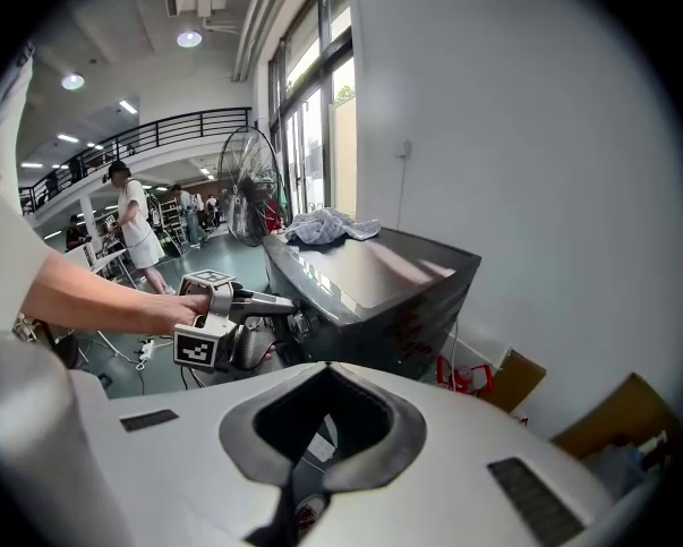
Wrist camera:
(1) How far away from the viewer does the point at (477, 241) sit?
Solution: 62.6 cm
(2) From where this photo was taken, how far away is the point at (211, 139)?
Solution: 299.5 cm
(3) depth of the point at (352, 137) relative to the point at (398, 263), how much more
Solution: 109.1 cm
